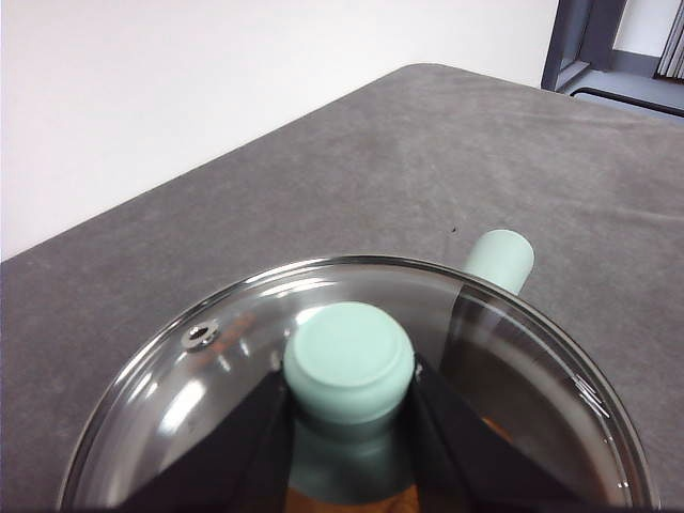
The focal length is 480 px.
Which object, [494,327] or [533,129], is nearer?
[494,327]

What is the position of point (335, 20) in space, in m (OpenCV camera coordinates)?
(-0.019, -0.304, 0.627)

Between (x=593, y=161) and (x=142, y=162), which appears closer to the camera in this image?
(x=142, y=162)

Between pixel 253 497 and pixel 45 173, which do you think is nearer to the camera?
pixel 253 497

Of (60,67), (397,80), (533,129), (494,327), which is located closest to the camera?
(494,327)

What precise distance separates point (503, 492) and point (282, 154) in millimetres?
537

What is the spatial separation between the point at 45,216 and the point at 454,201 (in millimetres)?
389

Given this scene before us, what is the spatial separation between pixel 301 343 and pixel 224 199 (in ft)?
1.364

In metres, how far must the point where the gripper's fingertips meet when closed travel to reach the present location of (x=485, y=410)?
0.065

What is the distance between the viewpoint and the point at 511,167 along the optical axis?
54.4 cm

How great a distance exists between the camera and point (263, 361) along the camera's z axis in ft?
0.592

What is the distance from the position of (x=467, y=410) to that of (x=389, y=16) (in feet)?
2.370

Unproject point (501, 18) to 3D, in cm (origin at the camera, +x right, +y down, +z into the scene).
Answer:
(30.5, -47.9, 98.0)

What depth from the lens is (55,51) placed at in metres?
0.398

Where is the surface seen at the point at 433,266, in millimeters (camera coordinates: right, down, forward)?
(33, 4, 194)

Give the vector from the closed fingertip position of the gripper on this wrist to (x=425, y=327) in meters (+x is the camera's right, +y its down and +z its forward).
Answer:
(0.028, -0.003, 0.063)

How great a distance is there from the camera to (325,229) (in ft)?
1.522

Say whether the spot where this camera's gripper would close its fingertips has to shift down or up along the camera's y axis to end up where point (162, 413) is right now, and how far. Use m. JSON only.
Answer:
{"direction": "down", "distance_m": 0.021}

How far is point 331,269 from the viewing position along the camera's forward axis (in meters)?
0.198

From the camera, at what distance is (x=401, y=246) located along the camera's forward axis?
1.453 feet

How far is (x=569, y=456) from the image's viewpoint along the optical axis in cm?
14.6

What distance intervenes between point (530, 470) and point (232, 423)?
51mm

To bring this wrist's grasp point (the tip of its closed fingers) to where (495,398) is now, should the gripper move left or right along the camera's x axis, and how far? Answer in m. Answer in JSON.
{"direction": "right", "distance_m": 0.049}

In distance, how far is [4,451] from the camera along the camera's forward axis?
0.296 metres

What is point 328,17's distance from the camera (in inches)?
24.22

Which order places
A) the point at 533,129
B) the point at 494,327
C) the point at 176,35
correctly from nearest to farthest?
1. the point at 494,327
2. the point at 176,35
3. the point at 533,129

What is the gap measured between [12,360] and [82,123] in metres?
0.214
